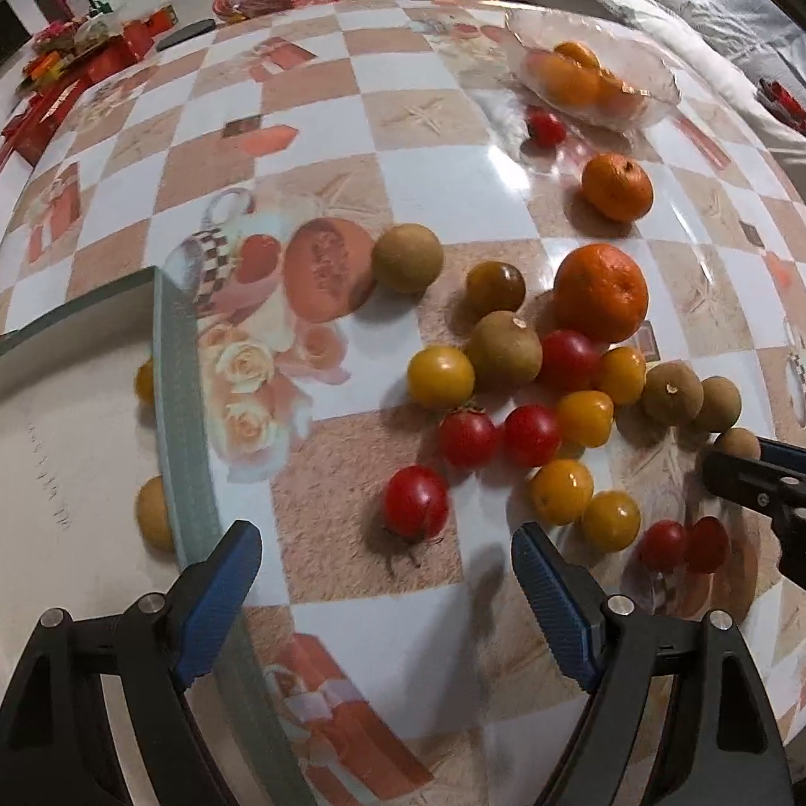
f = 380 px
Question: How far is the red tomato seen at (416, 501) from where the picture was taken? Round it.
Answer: The depth is 4 inches.

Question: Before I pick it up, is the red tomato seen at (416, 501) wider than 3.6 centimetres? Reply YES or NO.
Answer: NO

